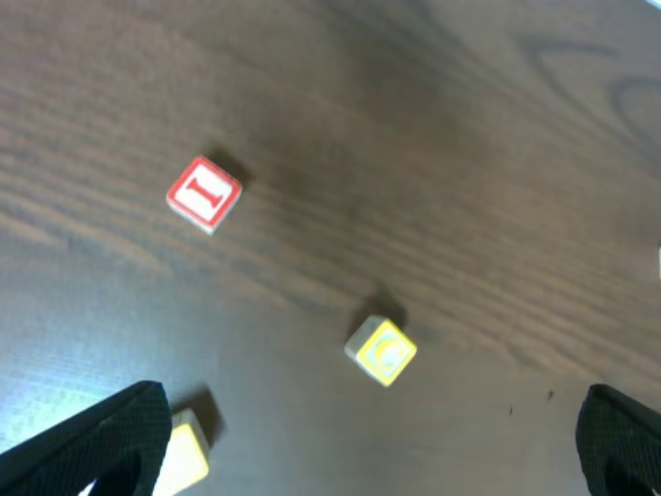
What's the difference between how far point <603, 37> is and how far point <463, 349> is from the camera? 5.3 cm behind.
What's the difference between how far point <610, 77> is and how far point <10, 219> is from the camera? 11.5 cm behind.
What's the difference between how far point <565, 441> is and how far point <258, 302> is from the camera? 5.1 cm behind.
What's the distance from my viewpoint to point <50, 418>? Somewhere near 25.5 cm.
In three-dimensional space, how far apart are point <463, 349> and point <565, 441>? About 12.1 cm.
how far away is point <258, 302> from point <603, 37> I get 37.1 cm.
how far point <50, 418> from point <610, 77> That's roughly 48.0 cm.
